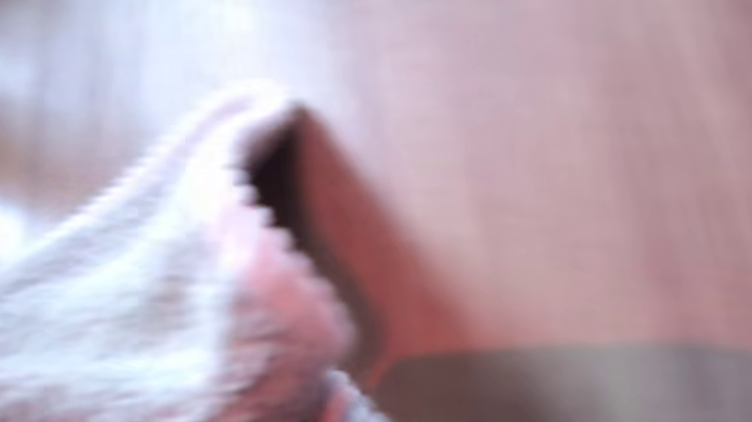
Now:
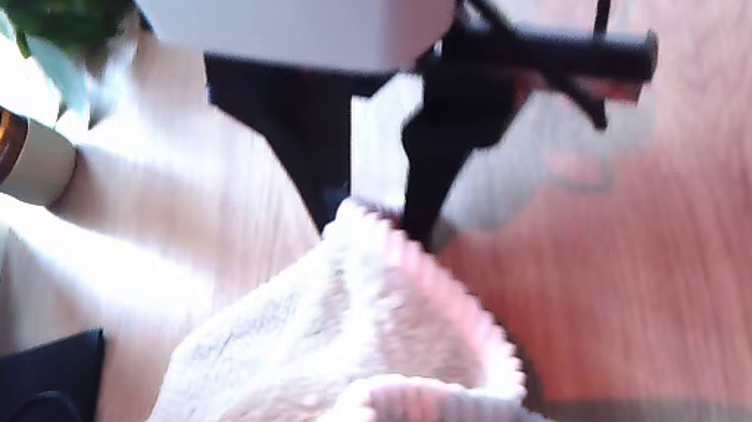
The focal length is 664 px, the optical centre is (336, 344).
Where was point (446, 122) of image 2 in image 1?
moved
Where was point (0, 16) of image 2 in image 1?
out of view
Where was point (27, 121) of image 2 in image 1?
out of view
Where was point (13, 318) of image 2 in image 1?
out of view
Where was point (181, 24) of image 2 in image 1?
out of view
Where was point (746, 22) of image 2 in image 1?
out of view
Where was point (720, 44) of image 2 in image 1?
out of view
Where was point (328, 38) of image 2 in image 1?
out of view
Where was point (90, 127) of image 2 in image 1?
out of view
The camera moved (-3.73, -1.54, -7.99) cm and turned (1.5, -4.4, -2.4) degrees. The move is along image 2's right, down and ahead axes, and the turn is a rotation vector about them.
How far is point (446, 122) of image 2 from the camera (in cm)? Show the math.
Same point in image 1: it moved, so can't triangulate
Depth ≈ 20.0 cm
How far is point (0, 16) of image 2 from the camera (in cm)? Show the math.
Same point in image 1: out of view, so can't triangulate
Depth ≈ 49.9 cm
